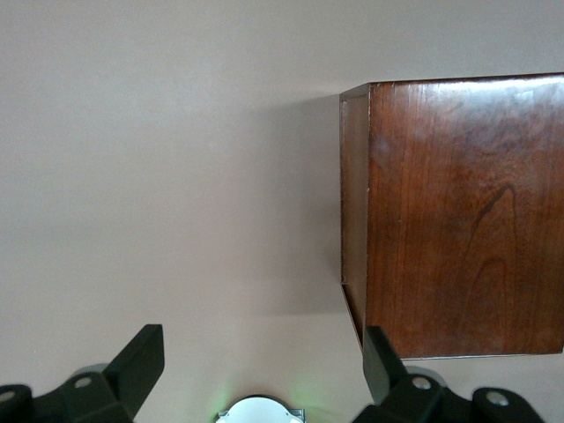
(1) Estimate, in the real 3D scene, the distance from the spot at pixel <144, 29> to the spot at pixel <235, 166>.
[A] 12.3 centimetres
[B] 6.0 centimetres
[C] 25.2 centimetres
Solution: [C]
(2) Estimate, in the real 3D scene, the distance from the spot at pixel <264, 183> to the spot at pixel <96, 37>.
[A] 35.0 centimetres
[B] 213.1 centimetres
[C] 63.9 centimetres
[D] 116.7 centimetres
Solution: [A]
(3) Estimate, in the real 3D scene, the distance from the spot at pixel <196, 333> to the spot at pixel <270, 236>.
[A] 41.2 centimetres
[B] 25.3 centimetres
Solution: [B]
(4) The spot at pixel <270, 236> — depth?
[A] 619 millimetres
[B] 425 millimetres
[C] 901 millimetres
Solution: [A]
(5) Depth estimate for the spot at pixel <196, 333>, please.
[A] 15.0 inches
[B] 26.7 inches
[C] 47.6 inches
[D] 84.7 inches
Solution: [B]
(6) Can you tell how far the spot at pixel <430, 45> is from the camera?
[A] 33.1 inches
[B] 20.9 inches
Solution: [B]
